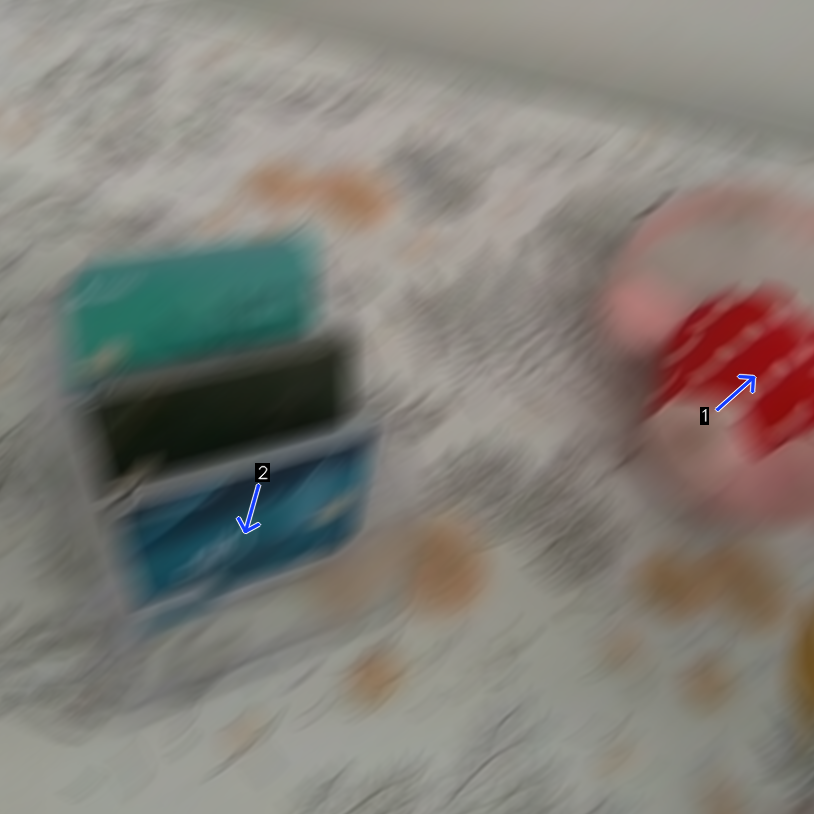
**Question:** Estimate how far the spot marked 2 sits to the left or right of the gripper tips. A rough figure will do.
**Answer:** Left: 0.03 meters

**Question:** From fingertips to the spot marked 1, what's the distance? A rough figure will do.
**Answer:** Around 0.35 meters

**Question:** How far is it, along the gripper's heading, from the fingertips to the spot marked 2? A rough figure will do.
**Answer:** Around 0.16 meters

